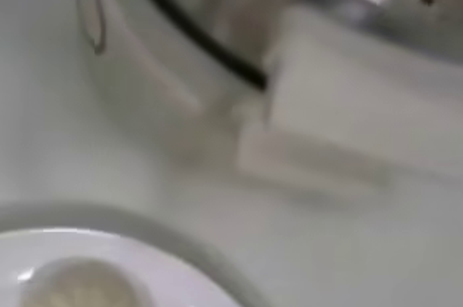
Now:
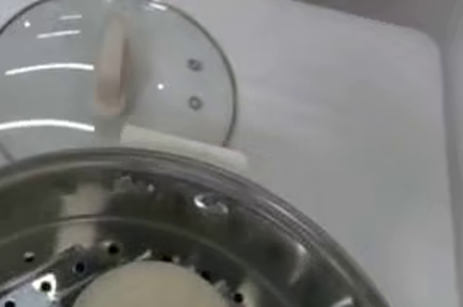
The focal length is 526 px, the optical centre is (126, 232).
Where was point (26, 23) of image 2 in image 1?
out of view
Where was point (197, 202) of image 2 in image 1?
out of view
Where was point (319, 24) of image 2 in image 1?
out of view
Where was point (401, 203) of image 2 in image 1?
out of view
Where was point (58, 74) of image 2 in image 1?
out of view
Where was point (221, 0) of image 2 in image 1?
out of view
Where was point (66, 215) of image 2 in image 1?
out of view
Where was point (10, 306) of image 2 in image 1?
out of view
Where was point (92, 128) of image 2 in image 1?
out of view
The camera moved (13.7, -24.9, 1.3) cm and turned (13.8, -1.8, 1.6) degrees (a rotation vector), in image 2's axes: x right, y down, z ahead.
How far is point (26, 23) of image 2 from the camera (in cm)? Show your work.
Same point in image 1: out of view, so can't triangulate
Estimated depth ≈ 60.2 cm
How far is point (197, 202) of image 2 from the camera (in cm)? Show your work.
Same point in image 1: out of view, so can't triangulate
Estimated depth ≈ 30.8 cm
